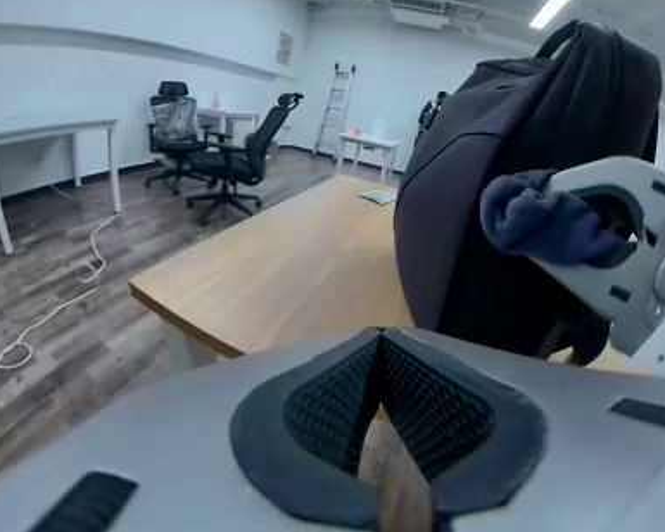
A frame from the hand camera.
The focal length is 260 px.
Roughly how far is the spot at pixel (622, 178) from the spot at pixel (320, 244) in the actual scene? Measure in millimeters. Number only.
432
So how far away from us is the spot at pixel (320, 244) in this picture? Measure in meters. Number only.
0.478
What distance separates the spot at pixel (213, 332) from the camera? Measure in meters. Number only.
0.283
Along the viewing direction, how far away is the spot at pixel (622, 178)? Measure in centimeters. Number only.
9.8
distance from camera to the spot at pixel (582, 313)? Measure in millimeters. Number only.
167
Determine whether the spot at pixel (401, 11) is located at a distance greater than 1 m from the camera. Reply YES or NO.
YES
